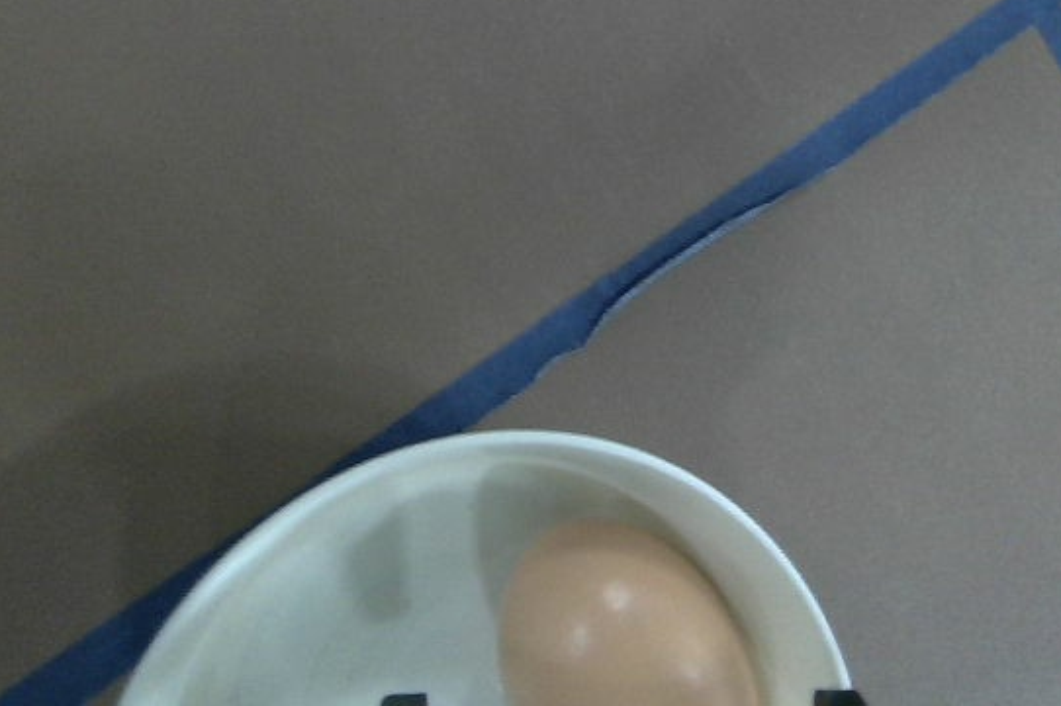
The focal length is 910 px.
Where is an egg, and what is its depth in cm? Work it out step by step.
Position in the image: (609, 618)
Opposite edges: (502, 613), (729, 613)
Span in the image = 729 - 502 = 227 px
Actual span ≈ 4.4 cm
Depth = focal length * actual span / span in the image = 910 * 4.4 / 227 = 17.6 cm
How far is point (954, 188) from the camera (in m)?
0.22
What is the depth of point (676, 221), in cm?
20.1
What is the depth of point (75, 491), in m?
0.17
